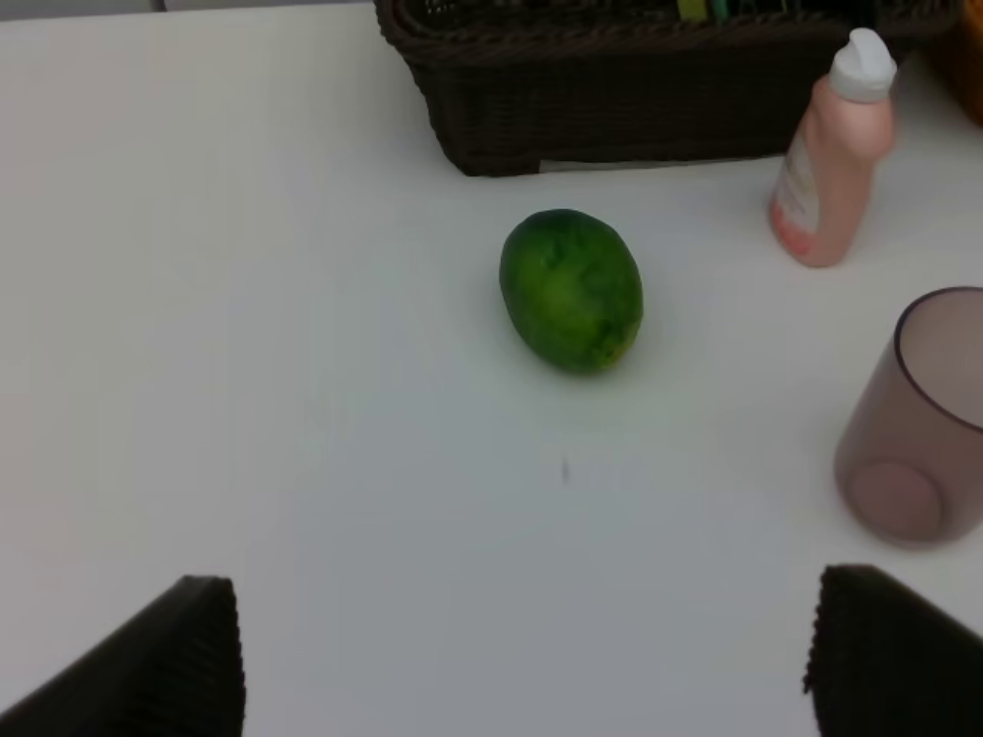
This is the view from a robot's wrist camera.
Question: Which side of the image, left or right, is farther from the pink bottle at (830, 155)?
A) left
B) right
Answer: A

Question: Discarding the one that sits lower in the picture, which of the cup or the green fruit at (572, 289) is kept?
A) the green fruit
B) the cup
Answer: A

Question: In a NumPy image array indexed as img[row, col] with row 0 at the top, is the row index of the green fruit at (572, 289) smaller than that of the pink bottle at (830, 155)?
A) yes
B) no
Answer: B

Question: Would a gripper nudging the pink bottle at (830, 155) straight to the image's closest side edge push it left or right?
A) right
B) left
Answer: A

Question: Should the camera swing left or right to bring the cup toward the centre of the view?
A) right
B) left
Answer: A

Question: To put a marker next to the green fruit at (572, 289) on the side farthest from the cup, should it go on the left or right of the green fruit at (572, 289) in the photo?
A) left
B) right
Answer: A

